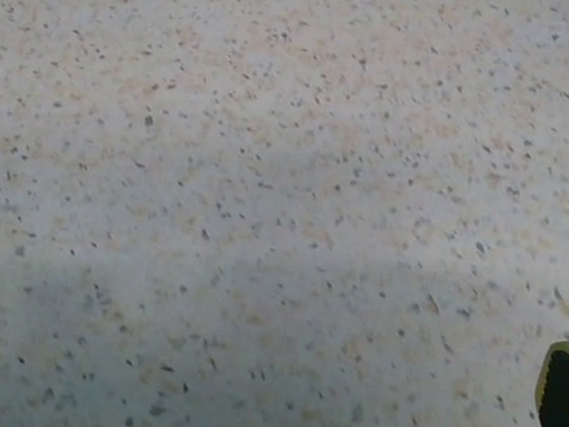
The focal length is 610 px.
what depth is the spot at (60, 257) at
19.3 cm
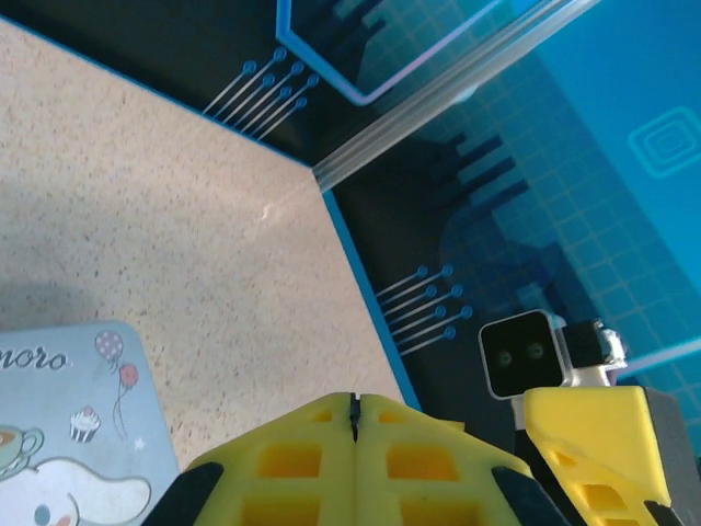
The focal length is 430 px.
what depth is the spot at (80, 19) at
42.3 cm
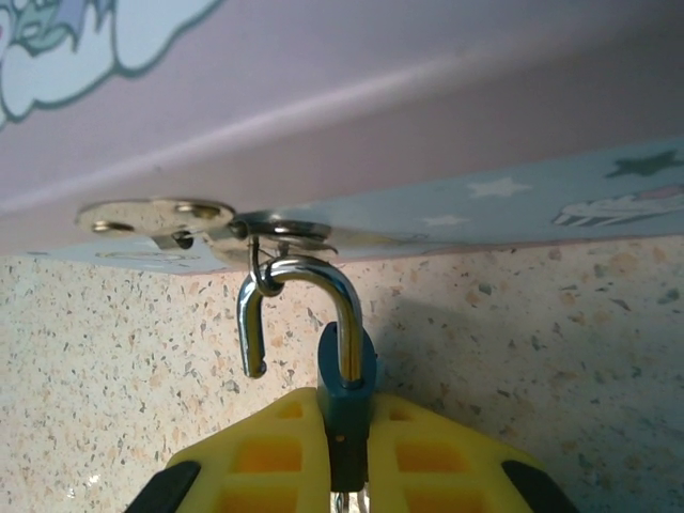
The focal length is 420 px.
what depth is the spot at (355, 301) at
7.4 cm
